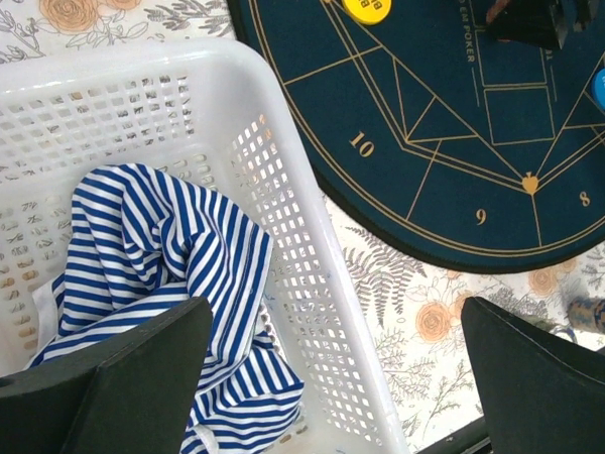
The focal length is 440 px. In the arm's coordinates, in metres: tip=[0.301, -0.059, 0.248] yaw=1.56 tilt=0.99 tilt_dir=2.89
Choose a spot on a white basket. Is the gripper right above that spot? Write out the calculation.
White basket: at (174, 106)
Where the gripper would land: (256, 289)
Offset right in the image ≈ -0.060 m
Offset up in the image ≈ 0.127 m
Image right, in the arm's axes = (cos(yaw), sin(yaw)) = (cos(1.56), sin(1.56)) = (0.011, 1.000)
Image up, in the arm's axes = (-sin(yaw), cos(yaw)) = (-1.000, 0.011)
Move = offset right × image right + offset up × image up = -0.060 × (0.011, 1.000) + 0.127 × (-1.000, 0.011) = (-0.128, -0.059) m
Goal = tip + move = (0.301, -0.059) + (-0.128, -0.059) = (0.173, -0.118) m
Distance to move = √((-0.128)² + (-0.059)²) = 0.141 m
Lined up (within 0.02 m)? 0.141 ≥ 0.02, so no
